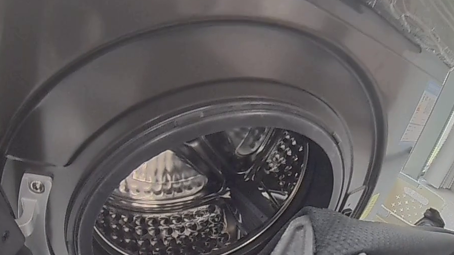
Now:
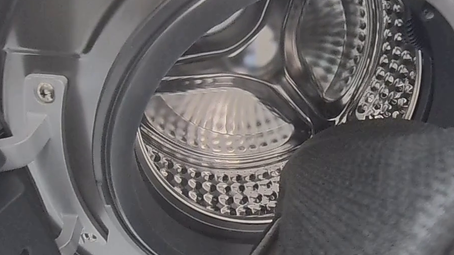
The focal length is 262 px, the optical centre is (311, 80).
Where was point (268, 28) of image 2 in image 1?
hidden
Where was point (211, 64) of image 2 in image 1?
hidden
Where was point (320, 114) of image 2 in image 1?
[230, 168]
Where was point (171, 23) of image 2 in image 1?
[125, 155]
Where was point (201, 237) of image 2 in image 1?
out of view
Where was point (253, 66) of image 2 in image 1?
hidden
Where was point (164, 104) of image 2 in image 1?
hidden
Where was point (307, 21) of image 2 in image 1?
hidden
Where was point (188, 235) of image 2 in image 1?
out of view
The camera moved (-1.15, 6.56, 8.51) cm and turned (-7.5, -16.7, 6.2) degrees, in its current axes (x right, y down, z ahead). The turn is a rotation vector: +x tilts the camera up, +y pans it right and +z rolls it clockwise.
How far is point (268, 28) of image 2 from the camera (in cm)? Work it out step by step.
Match in image 1: hidden, so can't triangulate
Estimated depth ≈ 42.2 cm
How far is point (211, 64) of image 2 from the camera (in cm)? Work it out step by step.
Match in image 1: hidden, so can't triangulate
Estimated depth ≈ 41.3 cm
